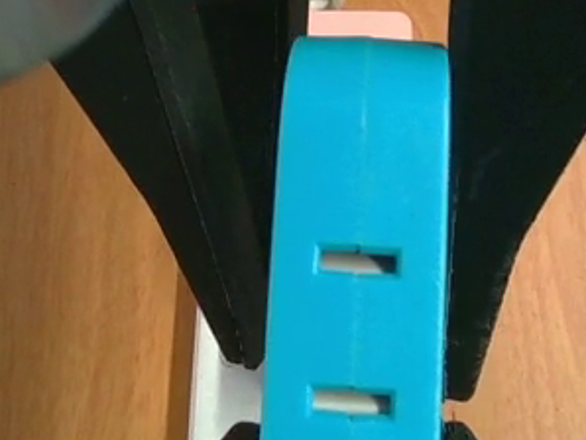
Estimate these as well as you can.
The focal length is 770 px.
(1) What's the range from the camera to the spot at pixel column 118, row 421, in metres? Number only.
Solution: 0.325
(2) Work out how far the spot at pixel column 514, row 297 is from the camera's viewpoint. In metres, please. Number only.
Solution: 0.332
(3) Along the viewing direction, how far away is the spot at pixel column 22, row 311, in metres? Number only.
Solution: 0.338
